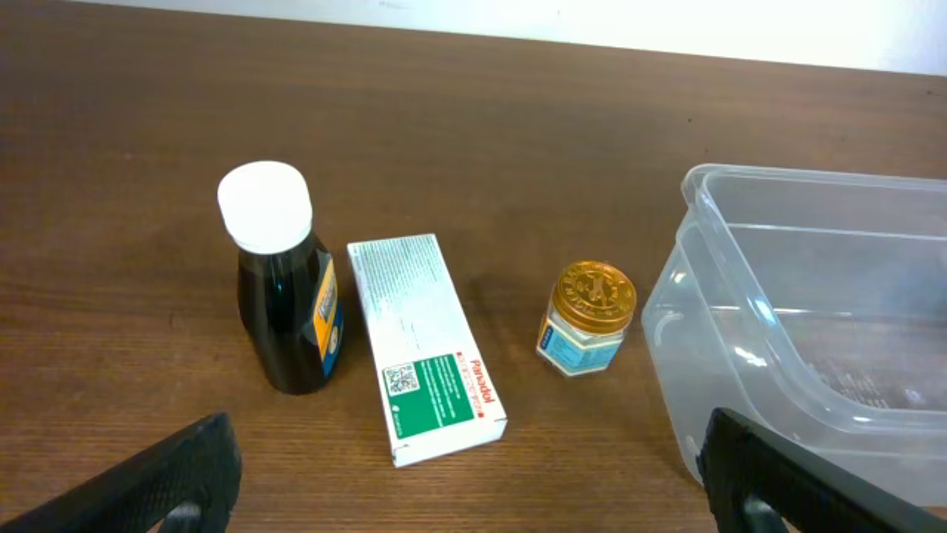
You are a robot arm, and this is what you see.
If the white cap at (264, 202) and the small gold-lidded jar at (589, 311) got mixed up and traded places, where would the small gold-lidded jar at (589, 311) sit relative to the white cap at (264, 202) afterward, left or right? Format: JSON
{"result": "left"}
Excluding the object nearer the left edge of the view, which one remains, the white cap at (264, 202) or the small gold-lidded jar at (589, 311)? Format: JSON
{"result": "the small gold-lidded jar"}
